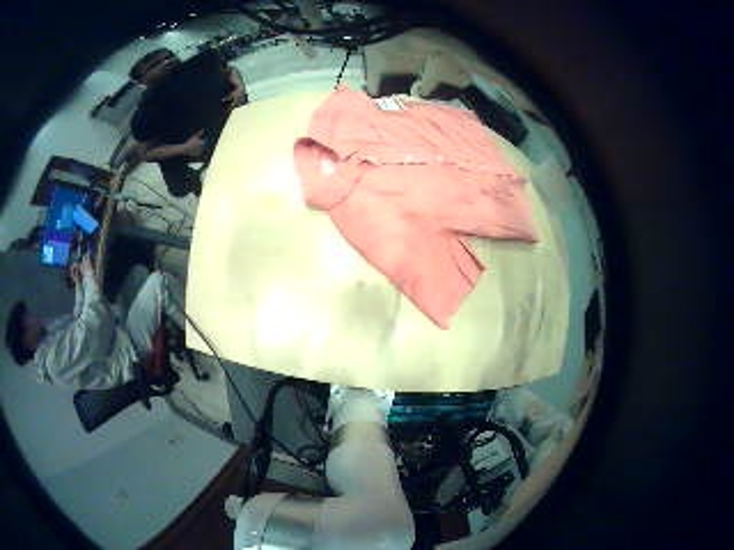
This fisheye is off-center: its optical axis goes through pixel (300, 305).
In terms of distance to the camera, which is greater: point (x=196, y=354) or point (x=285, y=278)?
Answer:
point (x=196, y=354)
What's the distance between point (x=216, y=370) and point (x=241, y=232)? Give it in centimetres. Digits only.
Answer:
136.6
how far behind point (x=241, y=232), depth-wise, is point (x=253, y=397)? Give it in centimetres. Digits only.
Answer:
19.9
